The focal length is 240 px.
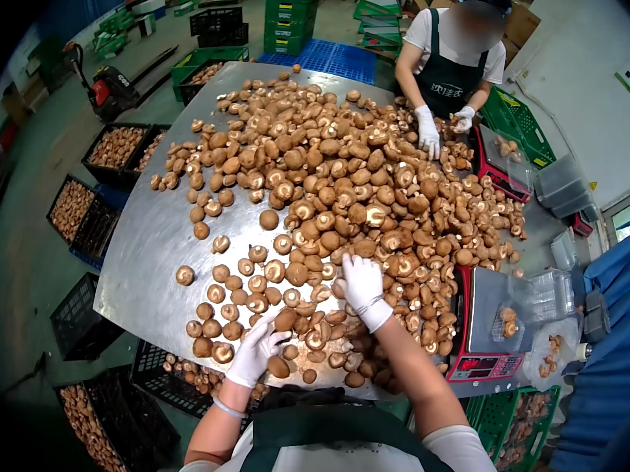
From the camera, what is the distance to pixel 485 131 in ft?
2.400

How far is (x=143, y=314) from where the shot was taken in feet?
1.598

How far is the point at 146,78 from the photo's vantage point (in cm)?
173.5

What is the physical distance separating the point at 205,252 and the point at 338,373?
1.417 feet

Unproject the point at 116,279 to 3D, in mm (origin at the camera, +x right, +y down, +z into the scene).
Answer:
(-555, 113, 498)

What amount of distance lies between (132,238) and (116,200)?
143.4 cm

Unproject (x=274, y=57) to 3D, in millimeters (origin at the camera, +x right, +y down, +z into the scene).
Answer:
(-441, -1798, 1939)

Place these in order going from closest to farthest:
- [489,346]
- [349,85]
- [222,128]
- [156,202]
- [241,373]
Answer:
[241,373] → [489,346] → [156,202] → [222,128] → [349,85]

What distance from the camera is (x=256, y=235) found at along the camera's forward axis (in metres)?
0.597

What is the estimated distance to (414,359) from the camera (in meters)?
0.346

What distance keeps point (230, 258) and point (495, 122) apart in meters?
1.653

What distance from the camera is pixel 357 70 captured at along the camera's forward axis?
2056mm

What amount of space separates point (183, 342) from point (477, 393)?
81.9 cm

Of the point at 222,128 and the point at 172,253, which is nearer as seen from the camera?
the point at 172,253

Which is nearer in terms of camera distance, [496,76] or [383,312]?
[383,312]

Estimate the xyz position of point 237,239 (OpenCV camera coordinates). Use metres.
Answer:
(-0.195, 0.009, 0.588)

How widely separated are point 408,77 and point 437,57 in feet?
0.496

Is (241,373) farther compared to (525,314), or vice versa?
(525,314)

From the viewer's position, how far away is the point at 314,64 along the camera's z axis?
1980 mm

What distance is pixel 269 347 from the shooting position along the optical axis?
437mm

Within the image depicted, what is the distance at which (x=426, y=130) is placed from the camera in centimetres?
70.8

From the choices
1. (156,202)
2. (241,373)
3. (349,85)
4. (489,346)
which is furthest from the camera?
(349,85)

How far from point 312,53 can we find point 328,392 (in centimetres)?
278.1
